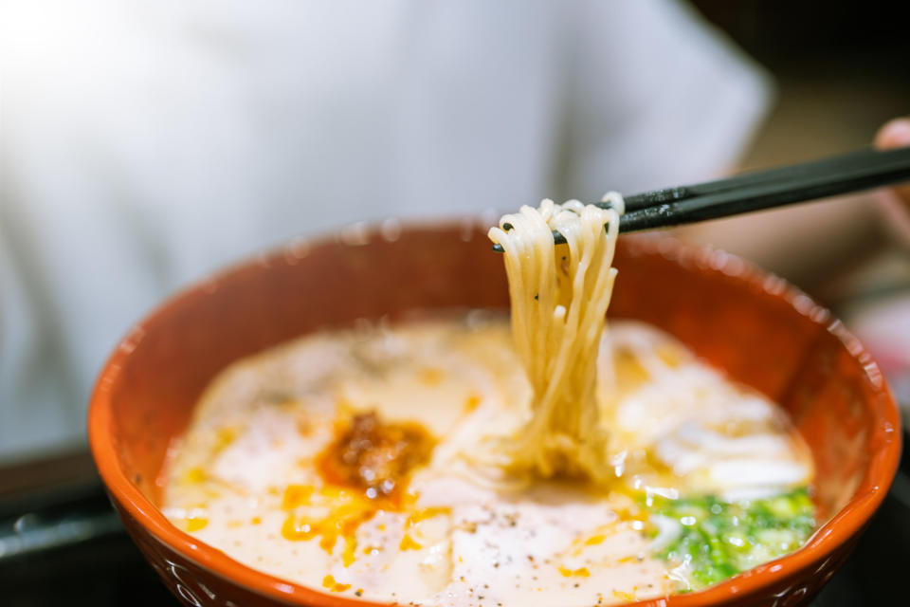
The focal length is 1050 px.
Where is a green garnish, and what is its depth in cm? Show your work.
Pixel: (728, 533)
Opposite edges: (650, 535), (813, 522)
Apparent size = √((813 - 650)² + (535 - 522)²) = 164 px
True size ≈ 4.1 cm
Depth = focal length × true size / apparent size = 1050 × 4.1 / 164 = 26.2 cm
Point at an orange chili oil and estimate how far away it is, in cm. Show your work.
Pixel: (375, 455)
Opposite edges: (317, 465), (435, 445)
Apparent size = √((435 - 317)² + (465 - 445)²) = 120 px
True size ≈ 3.3 cm
Depth = focal length × true size / apparent size = 1050 × 3.3 / 120 = 28.9 cm
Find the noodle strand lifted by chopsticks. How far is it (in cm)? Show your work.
Pixel: (560, 332)
Opposite edges: (560, 471), (563, 204)
Apparent size = √((563 - 560)² + (471 - 204)²) = 267 px
True size ≈ 6.9 cm
Depth = focal length × true size / apparent size = 1050 × 6.9 / 267 = 27.1 cm
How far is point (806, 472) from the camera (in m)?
0.280
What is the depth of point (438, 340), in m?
0.339
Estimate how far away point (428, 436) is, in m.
0.296
